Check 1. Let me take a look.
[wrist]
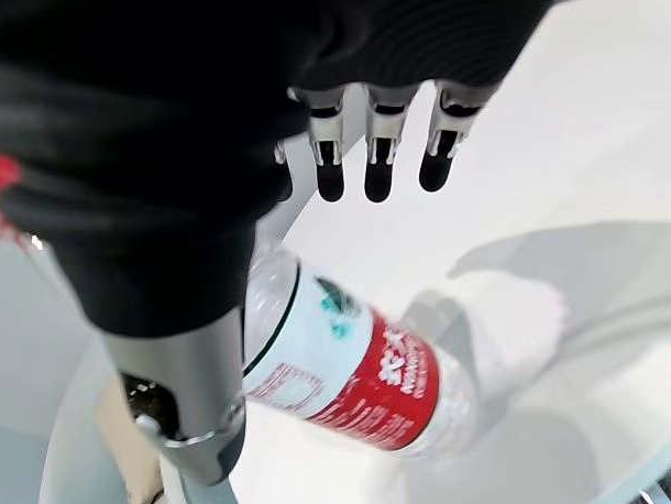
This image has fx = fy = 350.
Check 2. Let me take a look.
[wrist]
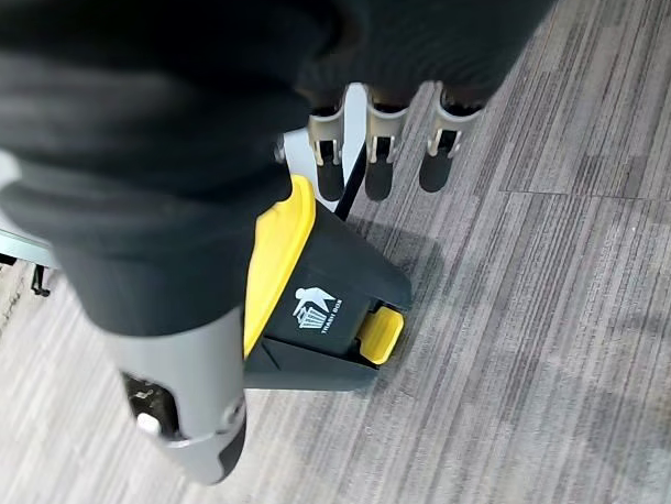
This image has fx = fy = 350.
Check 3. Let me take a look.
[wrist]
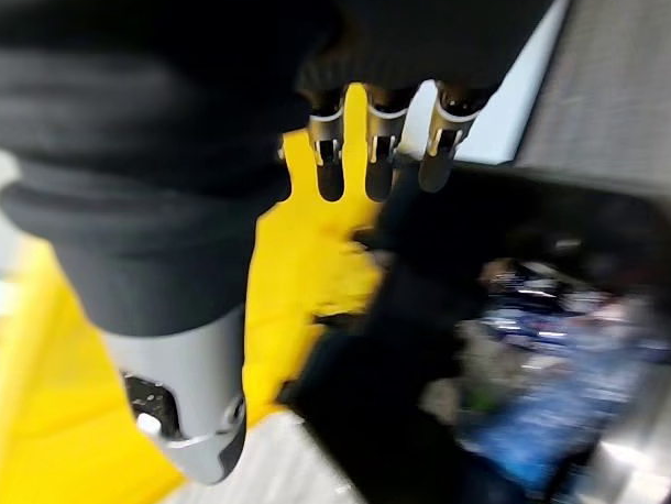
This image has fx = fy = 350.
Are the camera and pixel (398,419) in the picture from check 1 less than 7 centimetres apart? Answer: Nope
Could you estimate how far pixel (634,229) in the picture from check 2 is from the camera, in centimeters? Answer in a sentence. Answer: The distance from the camera to pixel (634,229) in the picture from check 2 comes out to 59.2 centimetres.
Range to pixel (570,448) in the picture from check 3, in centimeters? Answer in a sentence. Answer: From where the picture was taken, pixel (570,448) in the picture from check 3 is about 41.4 centimetres away.
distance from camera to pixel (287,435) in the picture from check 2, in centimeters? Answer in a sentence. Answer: The distance from the camera to pixel (287,435) in the picture from check 2 comes out to 78.6 centimetres.
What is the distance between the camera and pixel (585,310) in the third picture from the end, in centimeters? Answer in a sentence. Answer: The depth of pixel (585,310) in the third picture from the end is 18.7 centimetres.
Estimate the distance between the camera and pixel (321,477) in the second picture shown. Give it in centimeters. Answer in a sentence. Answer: The camera sees pixel (321,477) in the second picture shown at a depth of 70.8 centimetres.
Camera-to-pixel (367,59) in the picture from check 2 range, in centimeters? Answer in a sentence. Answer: The image puts pixel (367,59) in the picture from check 2 at a depth of 5.7 centimetres.
